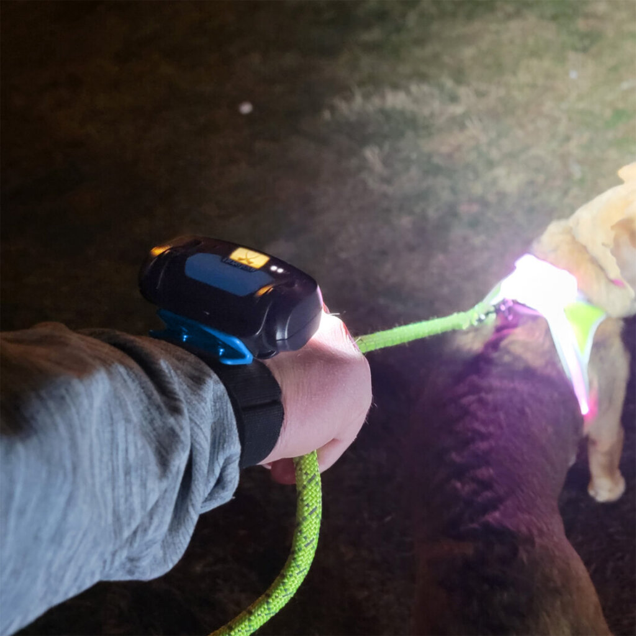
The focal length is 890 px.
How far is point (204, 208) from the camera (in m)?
1.774
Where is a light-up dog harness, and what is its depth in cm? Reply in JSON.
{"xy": [557, 315], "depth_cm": 133.0}
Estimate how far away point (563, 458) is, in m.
1.349
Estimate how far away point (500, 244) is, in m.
1.580
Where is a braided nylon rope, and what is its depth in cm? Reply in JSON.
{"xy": [425, 328], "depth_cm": 122.7}
